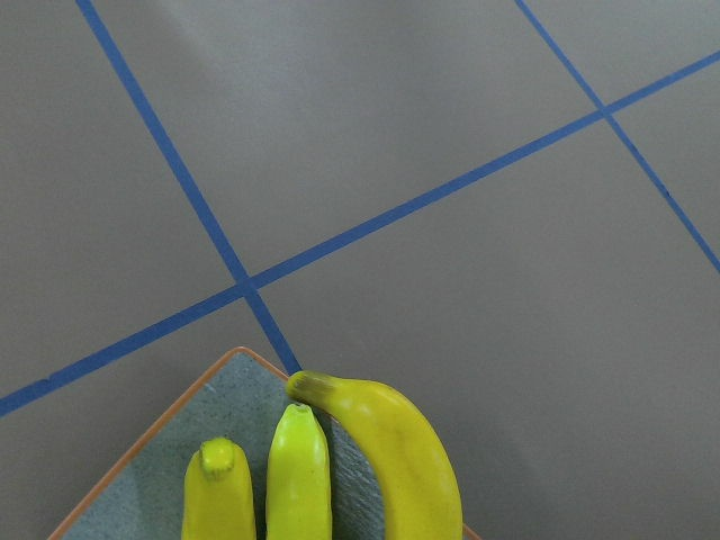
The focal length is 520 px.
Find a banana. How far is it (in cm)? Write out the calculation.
Location: (298, 514)
Edges: (268, 471), (329, 471)
Size in the image = 329 - 268 = 61 px
Actual size ≈ 3.2 cm
Distance = focal length * actual size / size in the image = 520 * 3.2 / 61 = 27.3 cm
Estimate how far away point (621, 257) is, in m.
0.47
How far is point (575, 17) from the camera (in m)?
0.56
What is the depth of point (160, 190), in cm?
37.6
